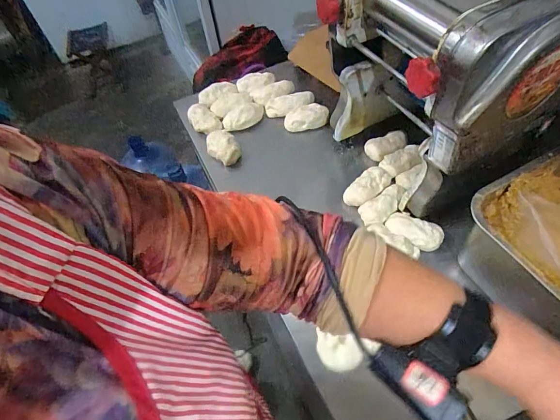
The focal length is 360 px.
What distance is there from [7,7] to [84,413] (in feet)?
8.86

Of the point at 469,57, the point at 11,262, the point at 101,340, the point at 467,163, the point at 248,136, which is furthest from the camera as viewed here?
the point at 248,136

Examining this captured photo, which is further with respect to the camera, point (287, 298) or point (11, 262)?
point (287, 298)

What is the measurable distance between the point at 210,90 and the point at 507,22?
0.66m

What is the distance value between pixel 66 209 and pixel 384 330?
237 mm

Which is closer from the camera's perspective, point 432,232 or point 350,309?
point 350,309

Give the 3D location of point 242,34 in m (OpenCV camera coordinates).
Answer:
(-0.140, -0.656, 1.333)

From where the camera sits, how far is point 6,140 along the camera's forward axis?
0.623 feet

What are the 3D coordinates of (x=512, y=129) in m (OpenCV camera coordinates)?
(0.320, -0.111, 0.494)

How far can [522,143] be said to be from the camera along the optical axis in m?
0.59

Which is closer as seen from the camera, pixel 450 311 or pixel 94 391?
pixel 94 391

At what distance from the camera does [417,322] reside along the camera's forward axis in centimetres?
27.2

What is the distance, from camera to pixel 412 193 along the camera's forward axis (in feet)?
2.03

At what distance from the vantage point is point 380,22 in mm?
527

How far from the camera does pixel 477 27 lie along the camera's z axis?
0.38 meters

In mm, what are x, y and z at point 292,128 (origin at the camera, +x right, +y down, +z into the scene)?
(28, -188, 825)

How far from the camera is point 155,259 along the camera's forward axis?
0.23 metres

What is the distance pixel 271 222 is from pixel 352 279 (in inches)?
3.07

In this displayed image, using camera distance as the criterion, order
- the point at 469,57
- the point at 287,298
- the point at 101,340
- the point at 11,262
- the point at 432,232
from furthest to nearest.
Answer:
1. the point at 432,232
2. the point at 469,57
3. the point at 287,298
4. the point at 101,340
5. the point at 11,262

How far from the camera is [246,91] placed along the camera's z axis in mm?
878

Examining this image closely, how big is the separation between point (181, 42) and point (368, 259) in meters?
2.15

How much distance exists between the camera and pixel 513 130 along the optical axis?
0.50 meters

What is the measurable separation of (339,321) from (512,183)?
378 mm
